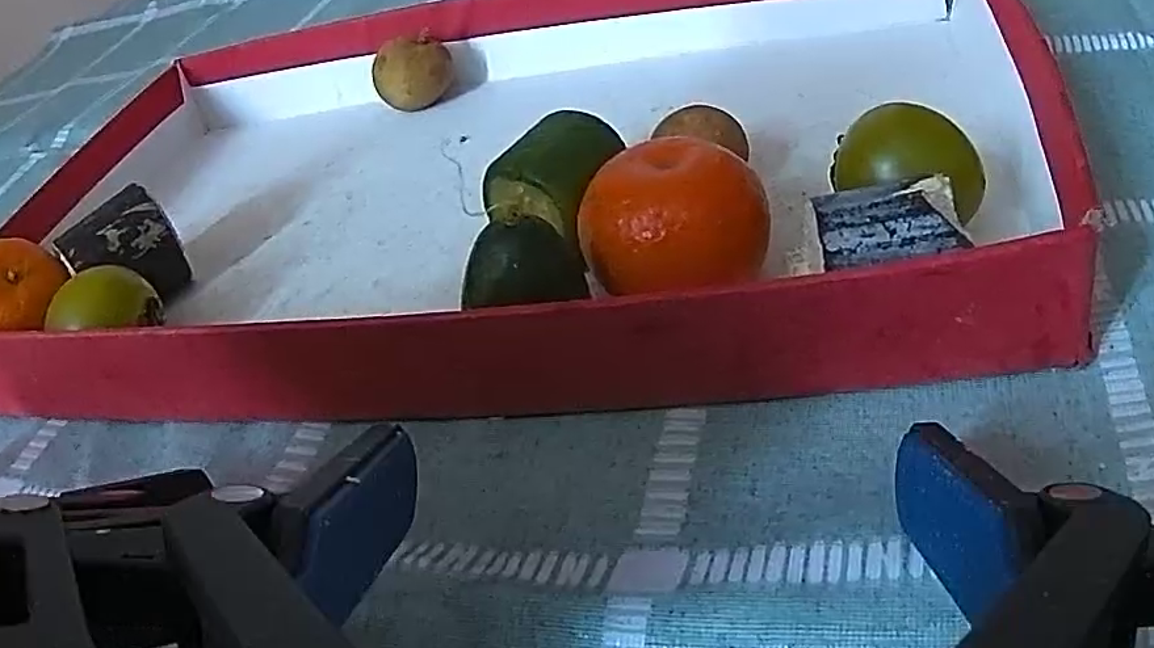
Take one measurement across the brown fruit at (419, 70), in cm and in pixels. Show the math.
True span ≈ 3.0 cm
Endpoints: (373, 82), (452, 63)
Span in pixels = sqrt((452 - 373)^2 + (82 - 63)^2) = 81 px
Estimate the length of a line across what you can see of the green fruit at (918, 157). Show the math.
True span ≈ 3.4 cm
Endpoints: (842, 137), (984, 175)
Span in pixels = sqrt((984 - 842)^2 + (175 - 137)^2) = 147 px
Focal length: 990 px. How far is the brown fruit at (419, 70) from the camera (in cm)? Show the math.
Distance = focal length * true span / span in pixels = 990 * 3.0 / 81 = 36.7 cm
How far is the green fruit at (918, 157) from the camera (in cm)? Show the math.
Distance = focal length * true span / span in pixels = 990 * 3.4 / 147 = 22.9 cm
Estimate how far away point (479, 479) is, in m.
0.19
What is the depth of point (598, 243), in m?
0.22
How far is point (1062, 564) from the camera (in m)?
0.08
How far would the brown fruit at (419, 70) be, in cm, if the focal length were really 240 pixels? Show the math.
Distance = focal length * true span / span in pixels = 240 * 3.0 / 81 = 8.9 cm
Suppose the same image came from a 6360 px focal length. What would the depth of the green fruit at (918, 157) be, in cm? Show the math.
Distance = focal length * true span / span in pixels = 6360 * 3.4 / 147 = 147.1 cm
